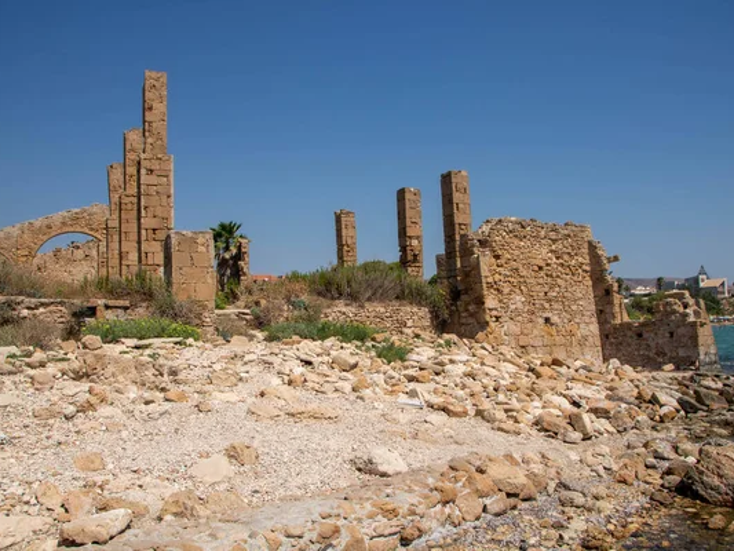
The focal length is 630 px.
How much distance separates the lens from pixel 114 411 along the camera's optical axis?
261 inches

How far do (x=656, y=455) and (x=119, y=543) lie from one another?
7.13 m

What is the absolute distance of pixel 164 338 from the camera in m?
10.1

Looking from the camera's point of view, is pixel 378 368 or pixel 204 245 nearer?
pixel 378 368

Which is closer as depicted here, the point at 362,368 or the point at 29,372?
the point at 29,372

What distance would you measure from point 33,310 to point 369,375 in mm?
5928

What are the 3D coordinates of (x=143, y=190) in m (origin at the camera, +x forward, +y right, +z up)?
(14.33, -5.05, 1.92)

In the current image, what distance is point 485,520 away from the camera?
6.03m

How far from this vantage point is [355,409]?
25.6 ft

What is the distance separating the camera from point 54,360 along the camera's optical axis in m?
8.07

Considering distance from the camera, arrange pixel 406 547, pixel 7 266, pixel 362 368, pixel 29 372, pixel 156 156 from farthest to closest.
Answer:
pixel 156 156
pixel 7 266
pixel 362 368
pixel 29 372
pixel 406 547

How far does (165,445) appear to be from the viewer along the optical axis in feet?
19.9

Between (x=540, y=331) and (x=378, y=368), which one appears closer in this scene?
(x=378, y=368)

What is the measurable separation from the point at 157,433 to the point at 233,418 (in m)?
0.88

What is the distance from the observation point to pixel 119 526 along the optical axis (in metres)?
4.61

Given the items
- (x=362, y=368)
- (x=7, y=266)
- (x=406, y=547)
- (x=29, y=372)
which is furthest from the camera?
(x=7, y=266)

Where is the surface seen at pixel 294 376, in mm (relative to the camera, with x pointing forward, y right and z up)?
(8341, -961, -1335)

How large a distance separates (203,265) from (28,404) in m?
5.86

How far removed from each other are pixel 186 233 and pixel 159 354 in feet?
12.7

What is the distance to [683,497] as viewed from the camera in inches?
289

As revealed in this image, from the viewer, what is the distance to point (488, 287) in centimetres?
1458

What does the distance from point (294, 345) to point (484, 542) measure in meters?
5.31

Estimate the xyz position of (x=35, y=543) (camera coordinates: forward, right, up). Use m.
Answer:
(4.34, -2.27, -1.84)
